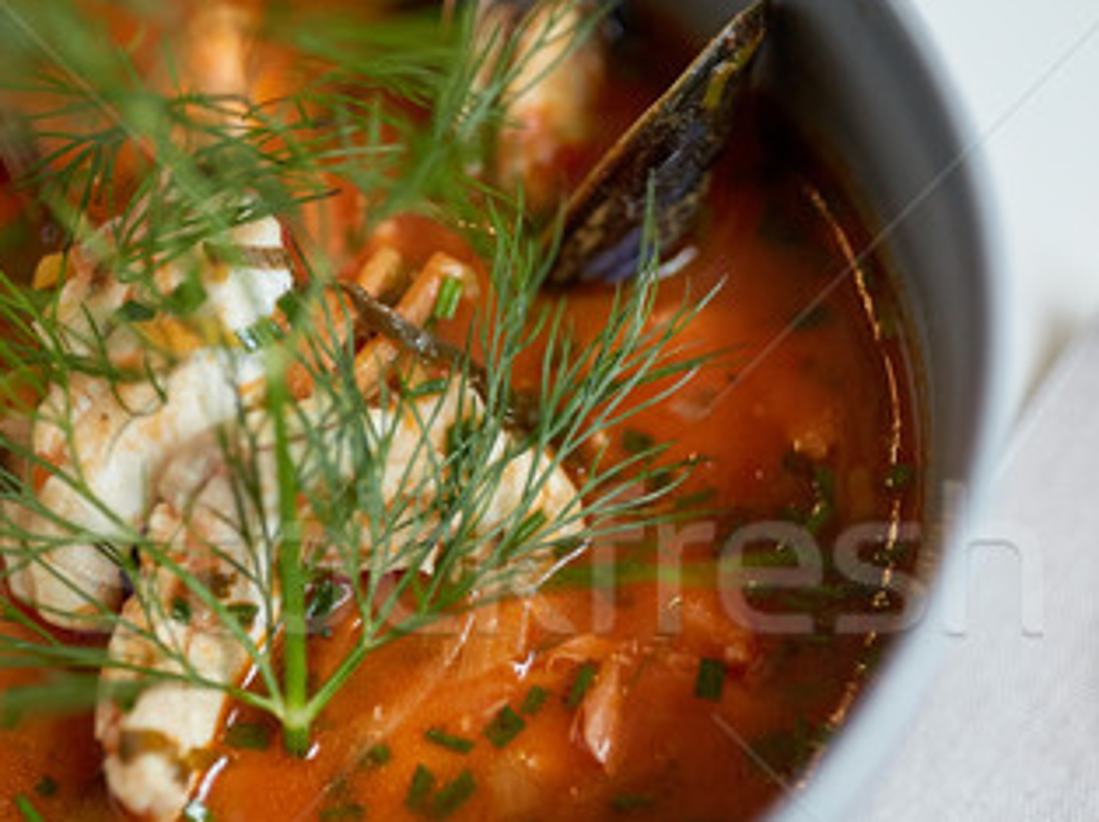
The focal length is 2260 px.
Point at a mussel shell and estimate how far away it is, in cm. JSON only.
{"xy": [659, 162], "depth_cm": 24.8}
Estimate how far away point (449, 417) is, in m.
0.246
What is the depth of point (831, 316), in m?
0.256
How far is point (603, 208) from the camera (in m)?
0.252
